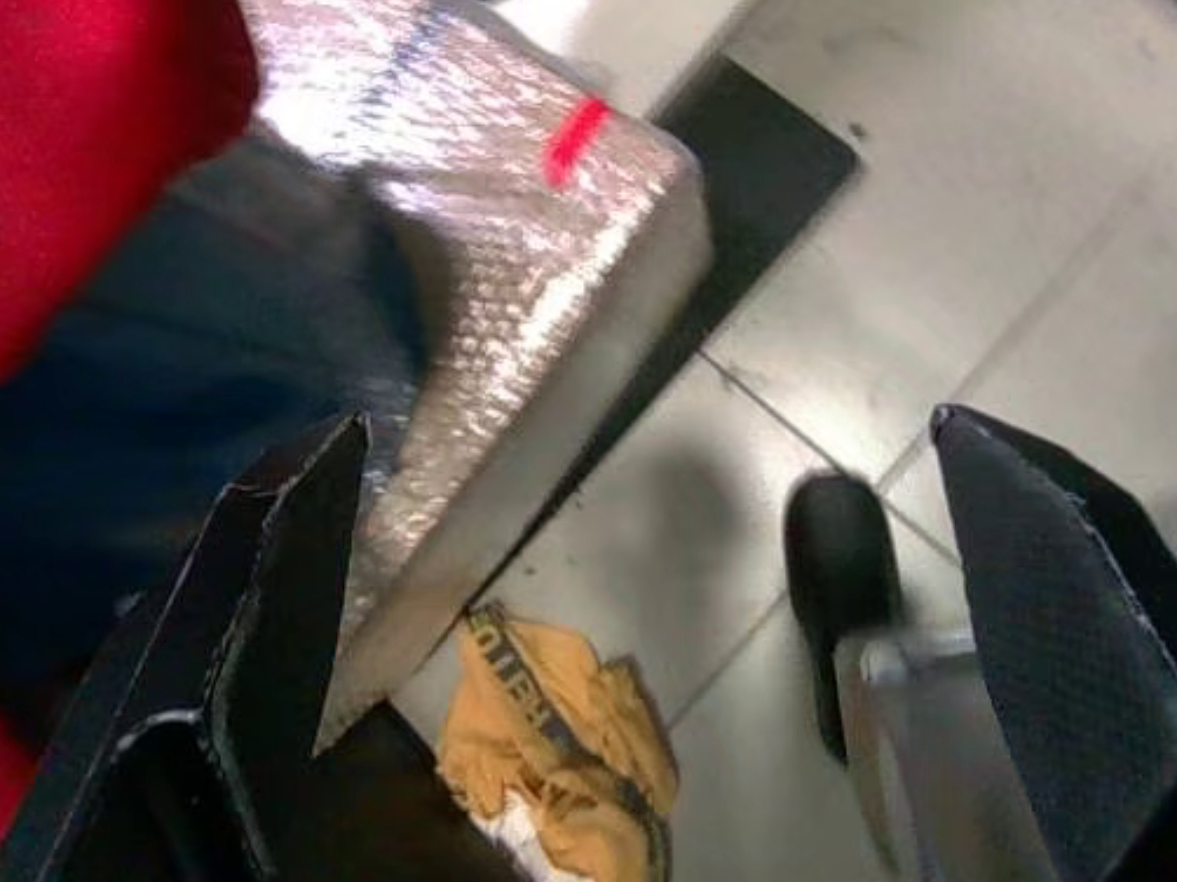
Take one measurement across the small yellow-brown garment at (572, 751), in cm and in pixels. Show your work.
Actual size ≈ 16.9 cm
Opposite edges: (441, 727), (676, 771)
Size in the image = √((676 − 441)² + (771 − 727)²) = 239 px
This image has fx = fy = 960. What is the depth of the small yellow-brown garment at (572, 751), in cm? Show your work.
Depth = focal length × actual size ÷ size in the image = 960 × 16.9 ÷ 239 = 67.9 cm
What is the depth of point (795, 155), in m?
0.686
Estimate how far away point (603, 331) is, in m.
0.504
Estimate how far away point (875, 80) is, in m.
0.680
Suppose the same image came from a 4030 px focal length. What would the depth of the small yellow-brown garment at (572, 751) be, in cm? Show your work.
Depth = focal length × actual size ÷ size in the image = 4030 × 16.9 ÷ 239 = 285.0 cm
